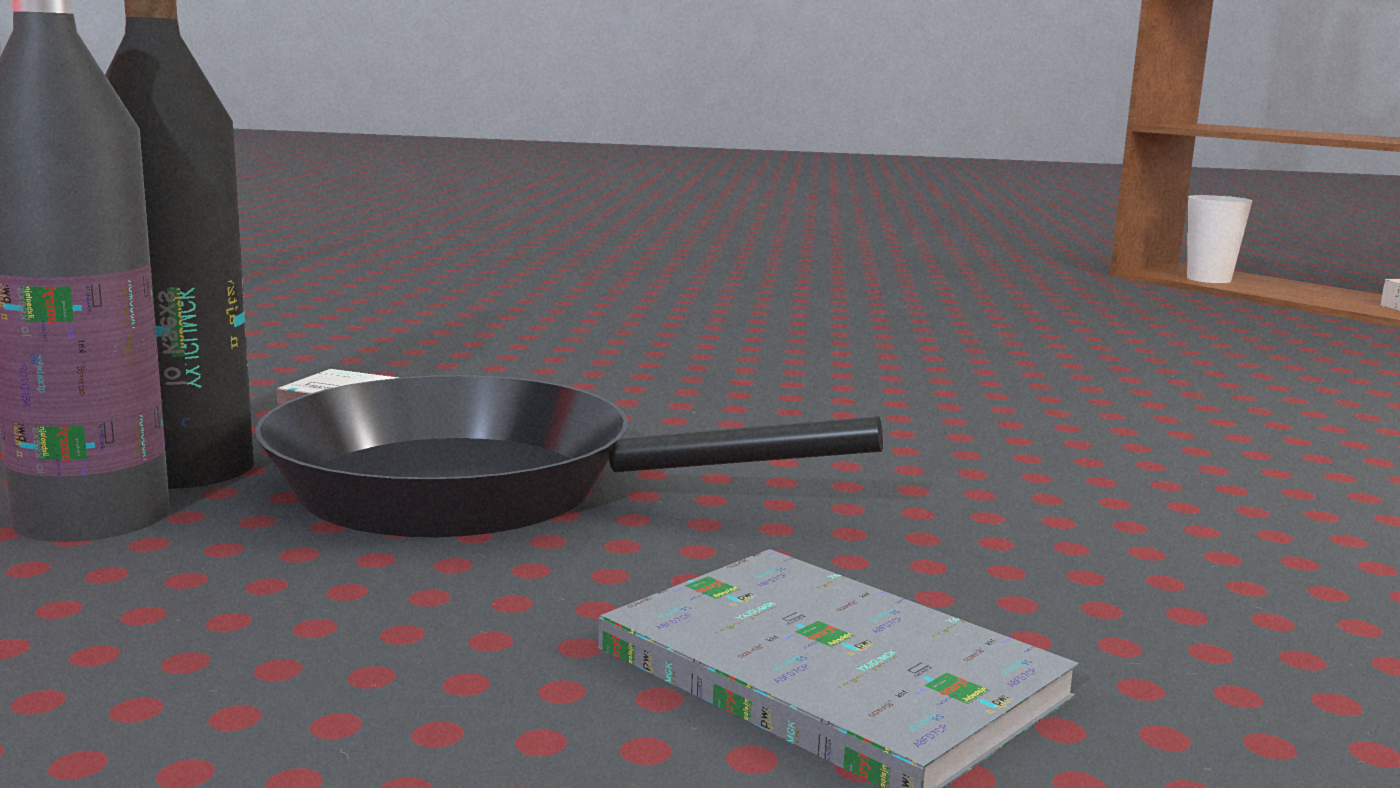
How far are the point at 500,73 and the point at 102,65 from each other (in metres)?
1.266

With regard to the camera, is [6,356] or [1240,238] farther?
[1240,238]

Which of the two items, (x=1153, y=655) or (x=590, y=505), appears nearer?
(x=1153, y=655)

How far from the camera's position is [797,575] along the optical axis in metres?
0.685

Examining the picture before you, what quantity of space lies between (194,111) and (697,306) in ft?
2.496

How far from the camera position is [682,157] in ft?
11.482

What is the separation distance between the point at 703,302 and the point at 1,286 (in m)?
0.890

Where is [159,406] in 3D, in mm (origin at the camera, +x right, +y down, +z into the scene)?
(-327, 8, 773)

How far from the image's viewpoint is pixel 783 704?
0.552 metres

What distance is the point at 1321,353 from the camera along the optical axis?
1.345 meters

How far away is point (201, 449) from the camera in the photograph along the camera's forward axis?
32.85 inches

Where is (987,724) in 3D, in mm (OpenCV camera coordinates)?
(121, 139, 539)

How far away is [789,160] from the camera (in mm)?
3519

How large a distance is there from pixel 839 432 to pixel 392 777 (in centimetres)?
35.8

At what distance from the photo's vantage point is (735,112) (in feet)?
12.629

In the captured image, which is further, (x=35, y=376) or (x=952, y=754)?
(x=35, y=376)

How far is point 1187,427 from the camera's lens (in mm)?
1054
